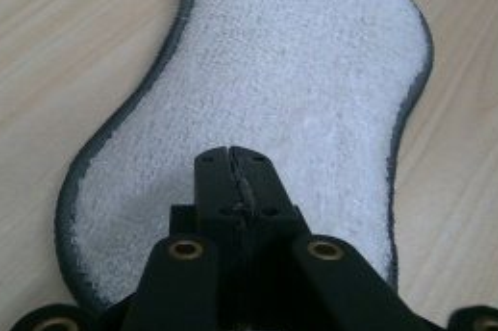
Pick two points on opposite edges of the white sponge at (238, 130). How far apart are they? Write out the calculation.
Physical size ≈ 9.9 cm
Opposite edges: (118, 111), (395, 156)
Size in pixels = √((395 − 118)² + (156 − 111)²) = 281 px
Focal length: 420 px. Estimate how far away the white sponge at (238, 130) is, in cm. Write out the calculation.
Distance from the camera = focal length × physical size / size in pixels = 420 × 9.9 / 281 = 14.8 cm
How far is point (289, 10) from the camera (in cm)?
16.6
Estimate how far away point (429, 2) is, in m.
0.191
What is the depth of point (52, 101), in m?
0.140
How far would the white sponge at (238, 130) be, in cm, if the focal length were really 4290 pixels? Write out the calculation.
Distance from the camera = focal length × physical size / size in pixels = 4290 × 9.9 / 281 = 151.1 cm
